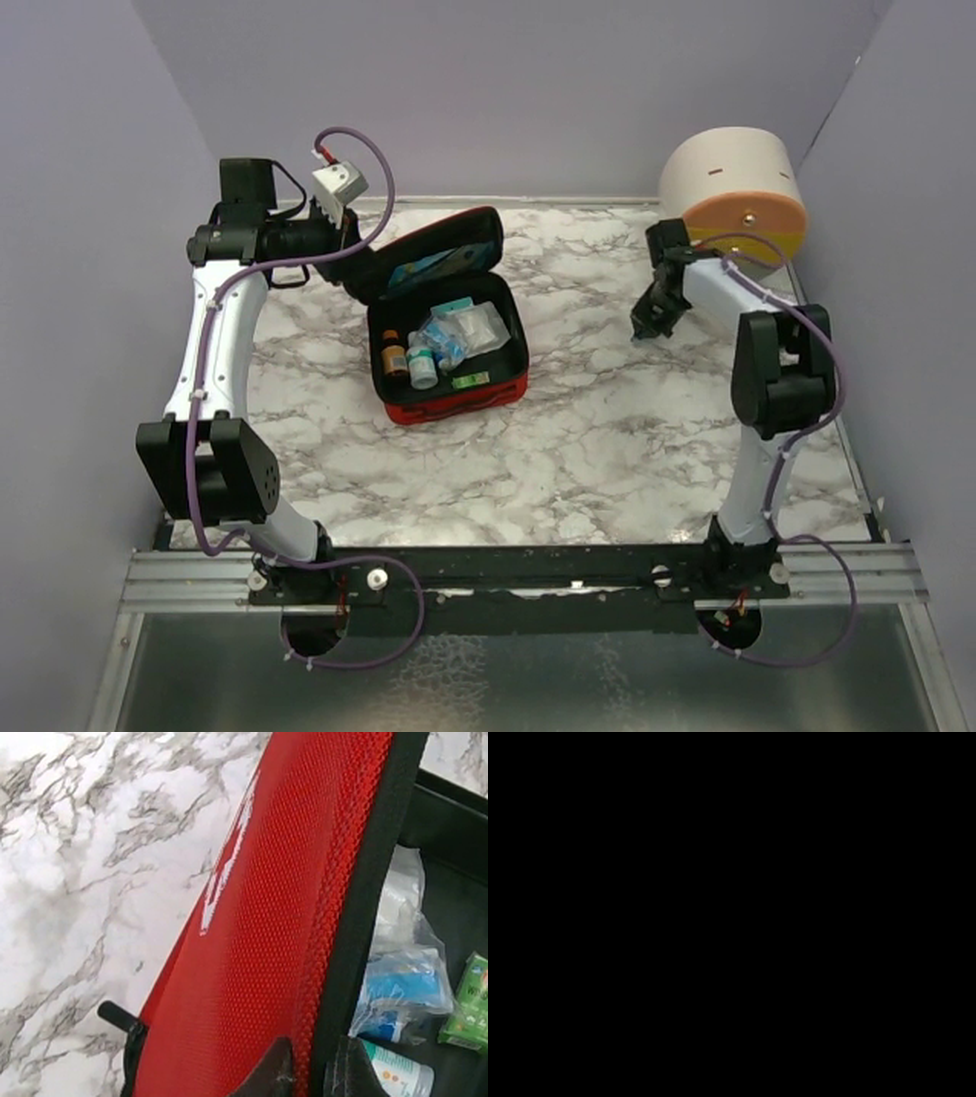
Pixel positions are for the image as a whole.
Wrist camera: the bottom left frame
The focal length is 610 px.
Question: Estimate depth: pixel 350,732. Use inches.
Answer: 5.4

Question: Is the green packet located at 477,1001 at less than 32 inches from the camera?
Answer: yes

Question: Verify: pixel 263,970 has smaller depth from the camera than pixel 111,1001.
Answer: yes

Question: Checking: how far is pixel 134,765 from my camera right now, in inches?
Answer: 18.9

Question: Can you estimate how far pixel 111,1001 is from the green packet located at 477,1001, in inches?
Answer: 9.7

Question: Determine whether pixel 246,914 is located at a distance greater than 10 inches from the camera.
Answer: no

